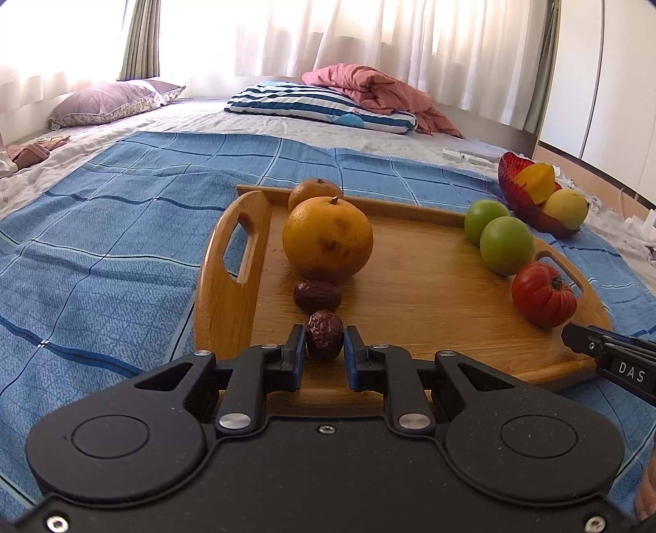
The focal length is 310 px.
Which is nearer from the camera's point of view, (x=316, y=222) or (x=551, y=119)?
(x=316, y=222)

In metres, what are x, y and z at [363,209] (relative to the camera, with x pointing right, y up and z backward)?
(0.042, 0.056, -0.346)

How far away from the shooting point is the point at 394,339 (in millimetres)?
196

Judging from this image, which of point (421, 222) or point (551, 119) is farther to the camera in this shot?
point (551, 119)

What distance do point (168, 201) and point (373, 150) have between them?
55.1 centimetres

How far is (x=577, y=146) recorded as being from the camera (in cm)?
106.9

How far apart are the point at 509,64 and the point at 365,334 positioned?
77.13 inches

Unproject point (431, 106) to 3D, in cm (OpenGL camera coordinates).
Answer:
(55.9, 80.8, -141.8)

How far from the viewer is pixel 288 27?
1247mm

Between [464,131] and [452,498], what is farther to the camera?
[464,131]

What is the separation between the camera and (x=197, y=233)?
0.896 feet

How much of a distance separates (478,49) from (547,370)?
182.4 centimetres

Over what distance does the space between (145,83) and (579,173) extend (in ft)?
7.02

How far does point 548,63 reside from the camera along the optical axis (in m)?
1.20

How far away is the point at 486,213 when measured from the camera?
12.15 inches

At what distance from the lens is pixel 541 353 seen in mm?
194

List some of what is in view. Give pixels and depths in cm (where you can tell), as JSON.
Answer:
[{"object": "wooden tray", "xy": [418, 287], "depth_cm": 24.8}, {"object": "date", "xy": [324, 335], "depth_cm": 15.3}, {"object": "red glass bowl", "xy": [529, 205]}, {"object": "red tomato", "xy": [543, 294], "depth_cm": 20.7}]

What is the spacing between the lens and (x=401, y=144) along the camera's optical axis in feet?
2.84
